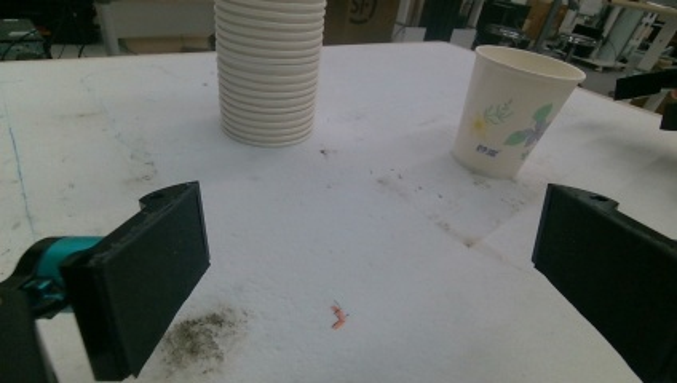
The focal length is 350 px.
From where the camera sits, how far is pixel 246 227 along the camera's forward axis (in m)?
0.184

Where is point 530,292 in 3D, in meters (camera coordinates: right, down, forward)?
(0.098, 0.051, 0.175)

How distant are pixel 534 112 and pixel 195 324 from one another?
0.236m

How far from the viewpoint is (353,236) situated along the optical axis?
0.189m

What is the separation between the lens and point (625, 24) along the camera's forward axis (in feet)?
12.172

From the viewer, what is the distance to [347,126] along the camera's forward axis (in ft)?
0.994

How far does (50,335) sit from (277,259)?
0.284 feet

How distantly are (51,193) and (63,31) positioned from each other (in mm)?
2210

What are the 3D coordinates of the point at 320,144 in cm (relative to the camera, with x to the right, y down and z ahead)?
(-1.4, -3.7, 26.9)

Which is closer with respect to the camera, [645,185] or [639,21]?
[645,185]

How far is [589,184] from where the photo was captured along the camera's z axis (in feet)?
0.930

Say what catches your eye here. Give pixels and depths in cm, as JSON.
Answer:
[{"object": "small pink scrap", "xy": [339, 316], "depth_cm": 14.7}]

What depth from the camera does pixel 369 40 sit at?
8.367ft

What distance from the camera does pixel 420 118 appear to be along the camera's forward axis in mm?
342

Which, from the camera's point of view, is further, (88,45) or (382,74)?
(88,45)

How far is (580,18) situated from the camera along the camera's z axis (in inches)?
152.14

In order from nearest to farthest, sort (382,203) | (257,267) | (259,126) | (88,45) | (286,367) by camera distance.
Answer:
(286,367), (257,267), (382,203), (259,126), (88,45)

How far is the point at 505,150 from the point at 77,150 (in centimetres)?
29.0
